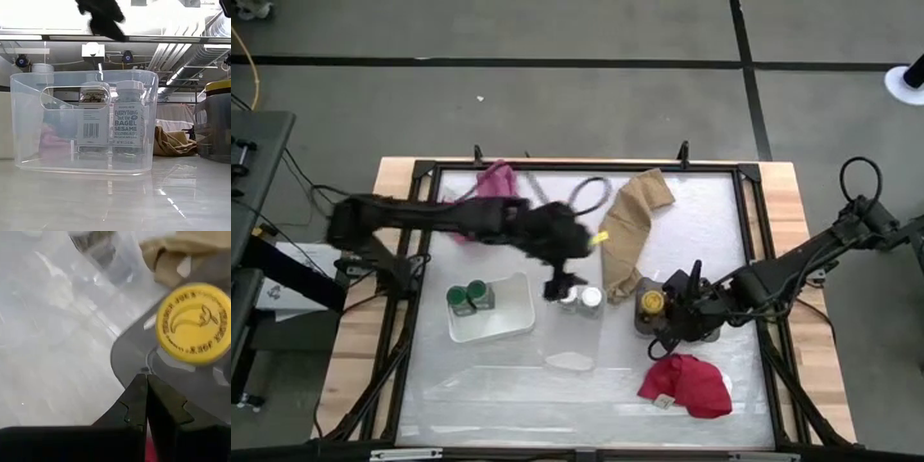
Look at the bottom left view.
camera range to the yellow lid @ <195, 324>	12.4 centimetres
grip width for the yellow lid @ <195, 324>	4.7 centimetres
